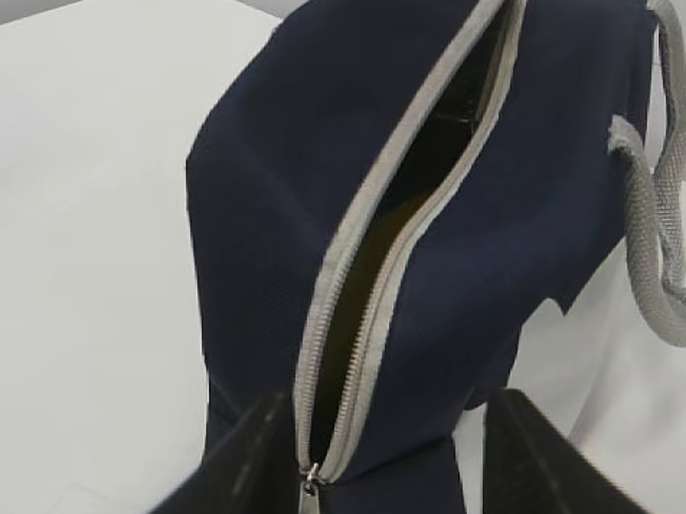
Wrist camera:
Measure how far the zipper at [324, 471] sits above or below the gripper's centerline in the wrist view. down by 78mm
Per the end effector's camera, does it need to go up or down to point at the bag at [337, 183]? up
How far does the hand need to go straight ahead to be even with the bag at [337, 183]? 109mm
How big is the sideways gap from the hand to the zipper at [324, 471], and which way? left by 20mm
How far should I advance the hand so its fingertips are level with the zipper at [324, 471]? 88mm
